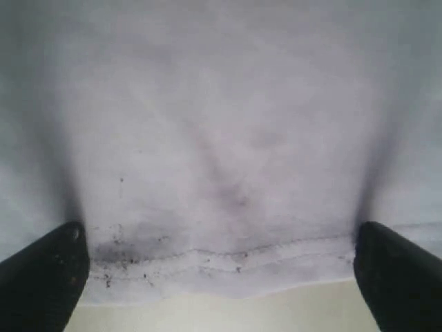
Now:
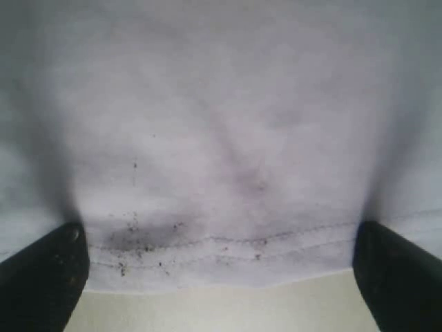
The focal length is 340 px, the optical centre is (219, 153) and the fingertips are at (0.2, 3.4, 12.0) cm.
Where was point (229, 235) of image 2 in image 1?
[212, 248]
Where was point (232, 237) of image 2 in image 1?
[214, 250]
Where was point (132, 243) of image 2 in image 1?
[118, 255]
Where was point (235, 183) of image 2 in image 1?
[217, 198]
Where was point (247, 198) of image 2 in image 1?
[229, 213]
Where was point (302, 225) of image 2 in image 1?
[281, 238]
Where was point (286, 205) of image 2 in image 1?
[268, 219]
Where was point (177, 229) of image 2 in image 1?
[161, 242]
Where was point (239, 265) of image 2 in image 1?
[221, 277]
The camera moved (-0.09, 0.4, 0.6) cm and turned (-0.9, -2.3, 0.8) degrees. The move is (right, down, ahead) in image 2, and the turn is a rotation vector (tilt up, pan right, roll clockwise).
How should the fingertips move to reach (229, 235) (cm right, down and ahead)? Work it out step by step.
Match in image 1: (212, 248)
Lens distortion: small
Without the rotation = (212, 248) rotated by (0.9, 2.3, -0.8) degrees = (227, 242)
Parallax in y = 242 - 235 = 7 px, too small to triangulate
Depth ≈ 12.2 cm
Right of the camera = (x - centre x) · depth / focal length = (229 - 219) · 12.2 / 340 = 0.4 cm
Down from the camera = (y - centre y) · depth / focal length = (235 - 153) · 12.2 / 340 = 2.9 cm
Offset = (right, down, depth) - fingertips = (0.4, 2.9, 12.2) - (0.2, 3.4, 12.0) = (0.2, -0.5, 0.2) cm
Is that point where the fingertips would close? yes
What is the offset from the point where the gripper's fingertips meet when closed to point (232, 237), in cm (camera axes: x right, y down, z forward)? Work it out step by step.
Match in image 1: (214, 250)
Lens distortion: small
Without the rotation = (214, 250) rotated by (0.9, 2.3, -0.8) degrees = (229, 244)
Parallax in y = 244 - 237 = 7 px, too small to triangulate
Depth ≈ 12.2 cm
Right of the camera = (x - centre x) · depth / focal length = (232 - 219) · 12.2 / 340 = 0.5 cm
Down from the camera = (y - centre y) · depth / focal length = (237 - 153) · 12.2 / 340 = 3.0 cm
Offset = (right, down, depth) - fingertips = (0.5, 3.0, 12.2) - (0.2, 3.4, 12.0) = (0.3, -0.4, 0.2) cm
Is that point where the fingertips would close? yes
